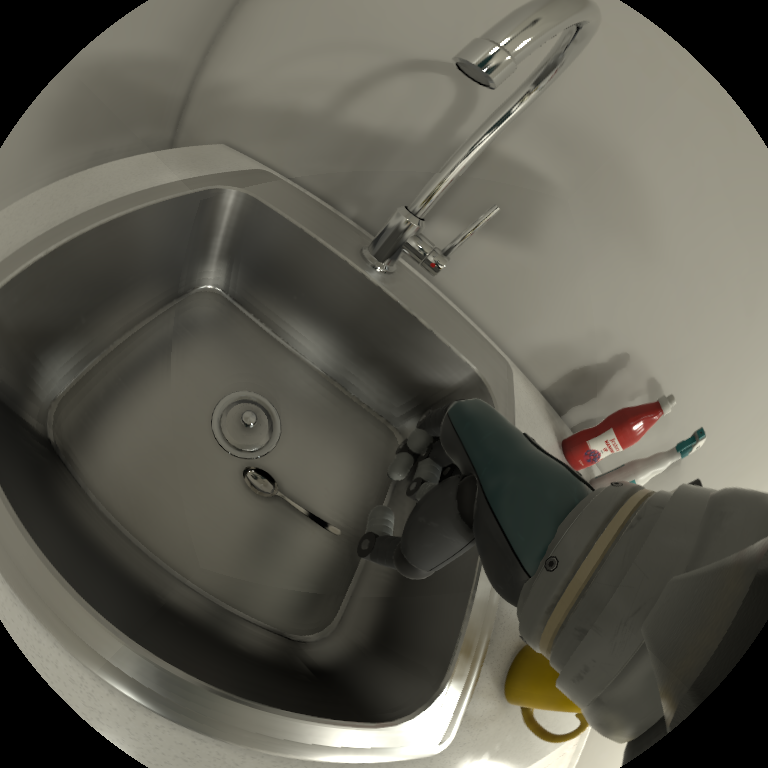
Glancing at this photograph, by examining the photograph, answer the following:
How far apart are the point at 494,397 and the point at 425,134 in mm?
371

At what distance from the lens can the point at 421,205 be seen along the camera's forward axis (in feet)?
0.853

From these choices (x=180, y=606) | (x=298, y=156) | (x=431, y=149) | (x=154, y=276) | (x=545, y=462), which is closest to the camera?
(x=545, y=462)

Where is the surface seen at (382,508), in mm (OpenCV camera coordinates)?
(-1, 75, 152)

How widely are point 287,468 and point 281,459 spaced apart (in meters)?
0.013

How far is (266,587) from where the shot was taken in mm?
216

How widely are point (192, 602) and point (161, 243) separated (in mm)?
384

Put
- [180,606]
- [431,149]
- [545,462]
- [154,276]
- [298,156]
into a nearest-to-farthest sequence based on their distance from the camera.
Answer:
[545,462]
[180,606]
[154,276]
[431,149]
[298,156]

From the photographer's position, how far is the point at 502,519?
67mm

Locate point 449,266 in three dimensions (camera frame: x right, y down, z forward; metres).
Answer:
(0.099, -0.177, 0.375)

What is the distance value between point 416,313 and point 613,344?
1.146 feet

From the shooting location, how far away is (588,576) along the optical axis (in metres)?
0.036

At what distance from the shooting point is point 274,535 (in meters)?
0.255

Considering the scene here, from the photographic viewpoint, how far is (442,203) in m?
0.316

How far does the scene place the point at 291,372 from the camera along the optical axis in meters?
0.380

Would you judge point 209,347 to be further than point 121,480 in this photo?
Yes

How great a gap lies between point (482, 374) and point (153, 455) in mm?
409

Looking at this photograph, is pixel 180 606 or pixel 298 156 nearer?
pixel 180 606

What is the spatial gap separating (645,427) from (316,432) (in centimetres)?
51.6

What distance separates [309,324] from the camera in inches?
14.41

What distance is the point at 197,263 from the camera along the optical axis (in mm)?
308

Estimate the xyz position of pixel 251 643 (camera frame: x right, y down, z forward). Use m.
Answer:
(-0.111, 0.217, 0.132)

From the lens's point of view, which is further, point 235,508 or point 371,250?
point 371,250
